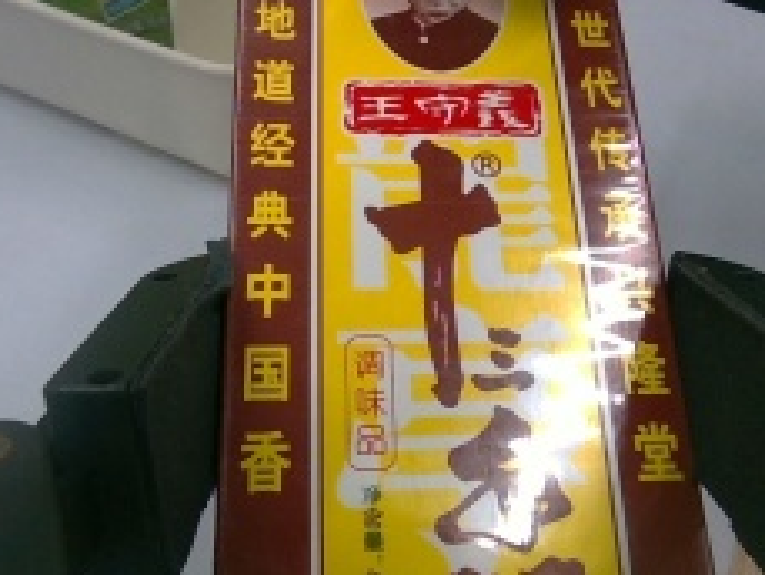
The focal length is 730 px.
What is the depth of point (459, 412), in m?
0.084
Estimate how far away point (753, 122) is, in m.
0.290
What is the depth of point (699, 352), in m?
0.086
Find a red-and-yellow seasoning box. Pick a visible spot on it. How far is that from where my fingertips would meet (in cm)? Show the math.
Where the fingertips would meet: at (436, 316), depth ~ 10.8 cm
Red-and-yellow seasoning box: at (459, 489), depth ~ 8.1 cm
Ahead = object depth - fingertip depth = 8.1 - 10.8 = -2.7 cm
Right of the fingertips ~ 0.1 cm
Down from the fingertips ~ 2.0 cm
Distance = sqrt(ahead**2 + right**2 + down**2) = sqrt((-2.7)**2 + 0.1**2 + 2.0**2) = 3.4 cm
